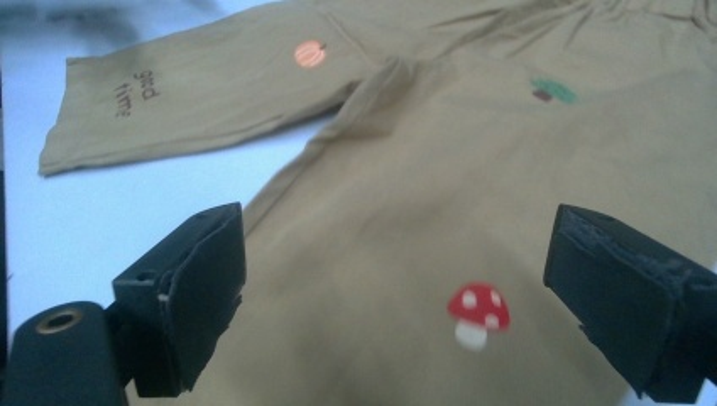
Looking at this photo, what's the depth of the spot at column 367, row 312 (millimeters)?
151
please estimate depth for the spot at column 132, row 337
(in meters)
0.06
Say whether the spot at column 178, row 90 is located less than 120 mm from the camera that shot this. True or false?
false
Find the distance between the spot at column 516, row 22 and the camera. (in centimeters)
27
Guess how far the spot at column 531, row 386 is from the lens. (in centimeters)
13
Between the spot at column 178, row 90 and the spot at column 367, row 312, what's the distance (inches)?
8
